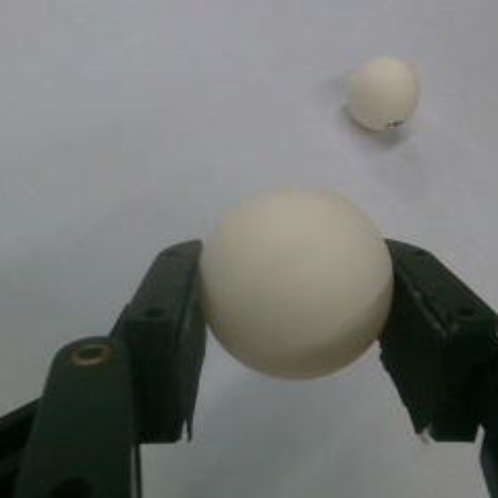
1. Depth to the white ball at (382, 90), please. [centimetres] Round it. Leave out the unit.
24
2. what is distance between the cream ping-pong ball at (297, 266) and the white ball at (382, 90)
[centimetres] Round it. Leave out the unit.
20
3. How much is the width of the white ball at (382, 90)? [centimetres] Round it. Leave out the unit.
4
